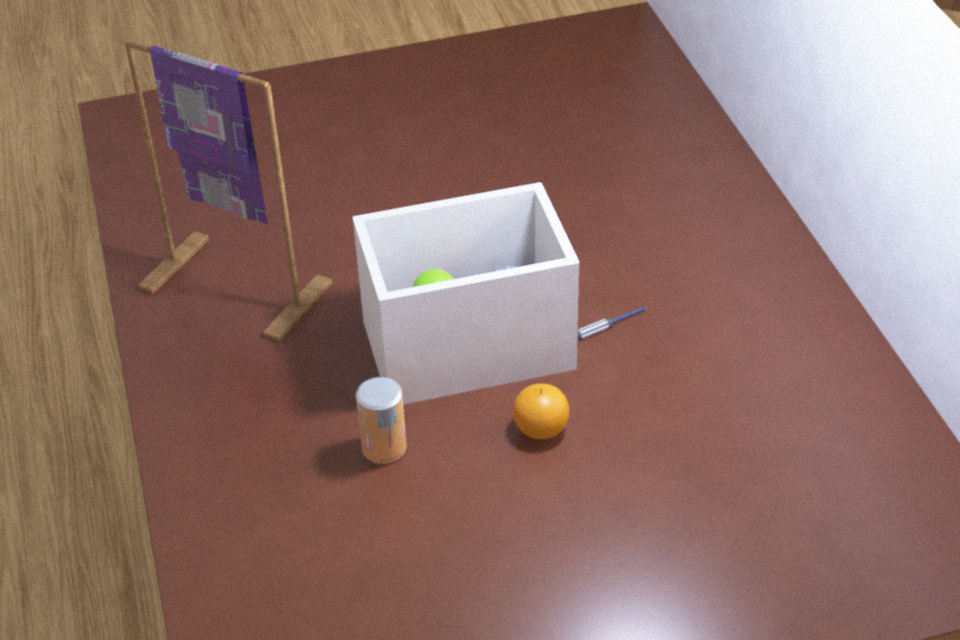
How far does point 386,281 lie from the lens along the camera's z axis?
8.078 ft

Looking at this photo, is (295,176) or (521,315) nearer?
(521,315)

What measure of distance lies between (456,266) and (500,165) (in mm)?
407

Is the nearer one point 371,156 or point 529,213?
point 529,213

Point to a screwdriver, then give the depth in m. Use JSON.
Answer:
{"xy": [601, 325], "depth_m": 2.486}

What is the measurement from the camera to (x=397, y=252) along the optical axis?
2.429 meters

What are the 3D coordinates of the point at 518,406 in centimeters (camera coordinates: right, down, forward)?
(5.7, 12.8, 229.3)

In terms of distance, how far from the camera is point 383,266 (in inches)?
96.07

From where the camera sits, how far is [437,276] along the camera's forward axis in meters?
2.385

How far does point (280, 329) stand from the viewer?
2.501 meters

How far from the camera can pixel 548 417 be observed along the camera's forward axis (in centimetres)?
227.5

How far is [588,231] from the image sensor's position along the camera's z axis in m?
2.683

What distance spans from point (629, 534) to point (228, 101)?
86.5cm

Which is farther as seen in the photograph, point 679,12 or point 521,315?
point 679,12

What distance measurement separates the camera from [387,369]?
232.9cm

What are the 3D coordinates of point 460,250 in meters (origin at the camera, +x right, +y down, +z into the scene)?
(-0.031, -0.110, 2.459)

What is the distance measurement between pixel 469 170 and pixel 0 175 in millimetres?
1901

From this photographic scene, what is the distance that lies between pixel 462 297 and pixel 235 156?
42.3cm
